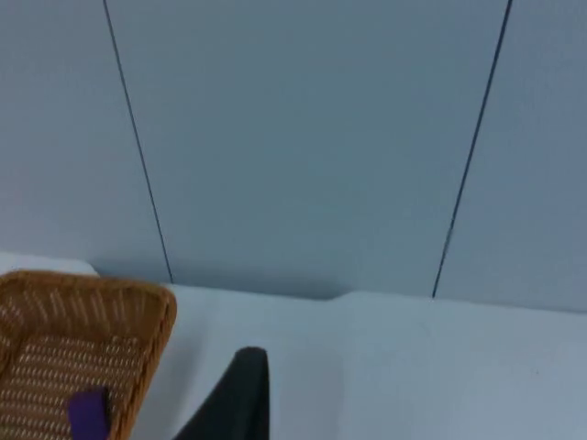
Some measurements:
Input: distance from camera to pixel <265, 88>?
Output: 60.1 centimetres
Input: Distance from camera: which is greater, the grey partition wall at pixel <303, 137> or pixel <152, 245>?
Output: Pixel <152, 245>
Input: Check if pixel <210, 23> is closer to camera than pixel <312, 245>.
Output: Yes
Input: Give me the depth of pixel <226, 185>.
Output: 71.4 centimetres
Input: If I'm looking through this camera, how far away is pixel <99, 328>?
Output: 69.4 centimetres
